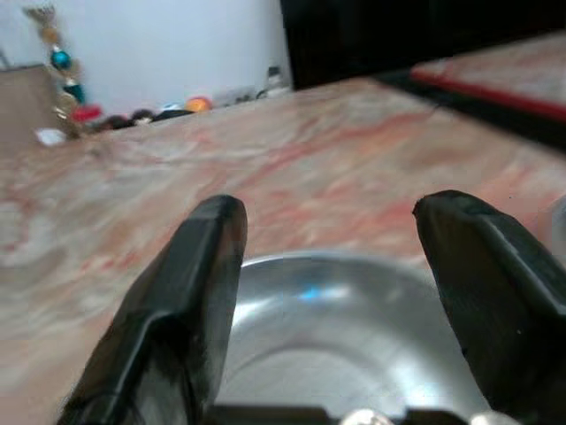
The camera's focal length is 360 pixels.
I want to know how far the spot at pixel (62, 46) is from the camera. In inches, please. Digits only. 49.4
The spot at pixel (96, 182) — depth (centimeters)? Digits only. 55.6
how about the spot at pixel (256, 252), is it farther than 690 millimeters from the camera no
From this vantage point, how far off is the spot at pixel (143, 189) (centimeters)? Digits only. 48.0
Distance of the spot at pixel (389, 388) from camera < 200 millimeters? yes
